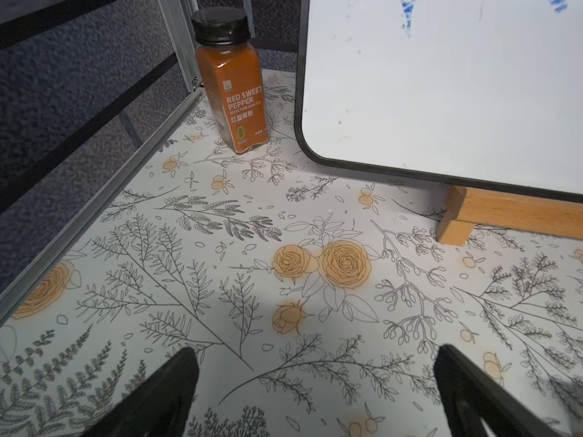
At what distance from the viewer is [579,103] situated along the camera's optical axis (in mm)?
128

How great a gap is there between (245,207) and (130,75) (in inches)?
9.69

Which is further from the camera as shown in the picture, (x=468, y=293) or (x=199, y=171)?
(x=199, y=171)

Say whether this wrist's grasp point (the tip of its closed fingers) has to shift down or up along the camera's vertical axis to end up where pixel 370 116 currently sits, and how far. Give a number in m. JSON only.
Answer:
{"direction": "up", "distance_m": 0.113}

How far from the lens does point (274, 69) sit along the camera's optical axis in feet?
1.223

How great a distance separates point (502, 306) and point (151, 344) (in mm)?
236

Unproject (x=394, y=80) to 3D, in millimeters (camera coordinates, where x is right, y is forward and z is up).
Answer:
(63, 145, 80)

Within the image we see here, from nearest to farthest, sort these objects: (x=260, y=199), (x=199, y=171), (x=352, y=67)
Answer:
(x=352, y=67) → (x=260, y=199) → (x=199, y=171)

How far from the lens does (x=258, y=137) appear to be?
0.853ft

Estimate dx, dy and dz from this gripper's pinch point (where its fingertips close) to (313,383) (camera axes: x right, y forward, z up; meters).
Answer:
(0.004, 0.048, -0.040)

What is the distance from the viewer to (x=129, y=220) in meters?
0.220

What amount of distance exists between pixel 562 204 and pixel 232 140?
260 millimetres

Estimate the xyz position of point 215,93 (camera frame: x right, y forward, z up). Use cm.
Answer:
(-6.6, 22.1, 10.2)

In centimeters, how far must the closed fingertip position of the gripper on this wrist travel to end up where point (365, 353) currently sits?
7.3

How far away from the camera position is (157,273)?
0.190 meters

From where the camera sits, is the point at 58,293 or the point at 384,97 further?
the point at 58,293

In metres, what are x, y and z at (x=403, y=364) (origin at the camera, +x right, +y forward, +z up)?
(0.069, 0.145, -0.084)

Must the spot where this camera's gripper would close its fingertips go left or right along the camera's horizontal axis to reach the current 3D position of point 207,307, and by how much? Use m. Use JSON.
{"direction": "left", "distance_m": 0.065}

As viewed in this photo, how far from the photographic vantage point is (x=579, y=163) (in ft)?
0.461

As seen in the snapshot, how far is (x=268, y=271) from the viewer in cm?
18.5

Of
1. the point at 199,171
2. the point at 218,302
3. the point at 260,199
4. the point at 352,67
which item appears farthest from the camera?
the point at 199,171

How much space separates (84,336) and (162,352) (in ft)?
0.170

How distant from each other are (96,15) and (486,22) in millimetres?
357

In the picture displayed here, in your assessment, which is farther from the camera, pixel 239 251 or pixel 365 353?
pixel 239 251

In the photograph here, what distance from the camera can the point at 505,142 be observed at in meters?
0.145

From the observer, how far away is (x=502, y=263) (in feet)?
0.589

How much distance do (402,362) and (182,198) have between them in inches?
8.36
